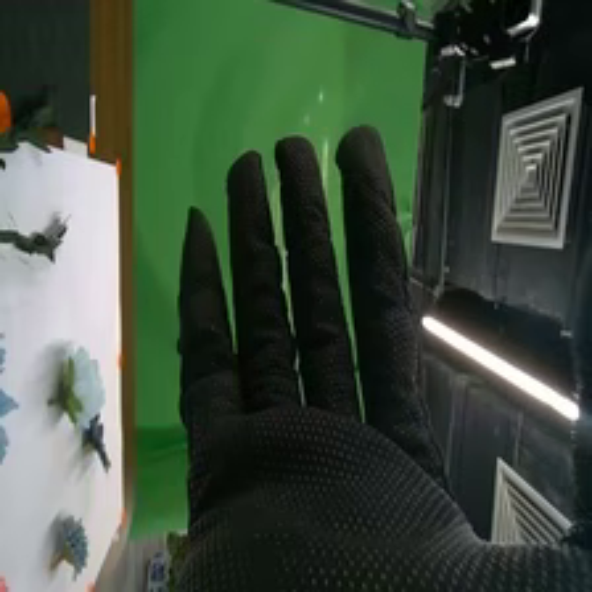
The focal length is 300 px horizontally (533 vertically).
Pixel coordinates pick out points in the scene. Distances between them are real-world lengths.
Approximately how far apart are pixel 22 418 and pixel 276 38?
105.9cm

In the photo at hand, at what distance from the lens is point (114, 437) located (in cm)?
45.2

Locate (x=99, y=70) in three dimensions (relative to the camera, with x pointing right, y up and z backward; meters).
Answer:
(-0.254, 0.160, -0.376)

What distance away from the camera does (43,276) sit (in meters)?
0.28

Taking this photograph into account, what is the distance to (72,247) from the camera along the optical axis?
326 mm

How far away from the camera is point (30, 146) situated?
25.9 cm

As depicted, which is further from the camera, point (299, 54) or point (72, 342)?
point (299, 54)

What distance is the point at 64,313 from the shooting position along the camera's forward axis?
31.5 centimetres

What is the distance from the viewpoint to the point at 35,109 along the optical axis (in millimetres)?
260

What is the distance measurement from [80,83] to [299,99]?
900 mm

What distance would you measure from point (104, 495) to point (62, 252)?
21.5cm

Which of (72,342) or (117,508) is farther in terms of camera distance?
(117,508)

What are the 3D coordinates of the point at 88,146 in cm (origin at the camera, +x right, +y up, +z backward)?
(-25.2, 9.9, -35.4)

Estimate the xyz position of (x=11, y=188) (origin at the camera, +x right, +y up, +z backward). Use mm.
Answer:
(-232, 48, -240)

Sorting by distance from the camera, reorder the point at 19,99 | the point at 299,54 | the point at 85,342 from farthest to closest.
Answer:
the point at 299,54
the point at 85,342
the point at 19,99

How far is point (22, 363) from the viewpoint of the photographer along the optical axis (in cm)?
25.7

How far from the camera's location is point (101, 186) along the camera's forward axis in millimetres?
392

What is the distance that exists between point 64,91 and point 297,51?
3.132ft

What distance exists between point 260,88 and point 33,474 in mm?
993

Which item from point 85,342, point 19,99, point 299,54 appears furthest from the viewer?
point 299,54

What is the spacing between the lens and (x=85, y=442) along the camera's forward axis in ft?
1.19

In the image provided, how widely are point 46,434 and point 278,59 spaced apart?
1.03m
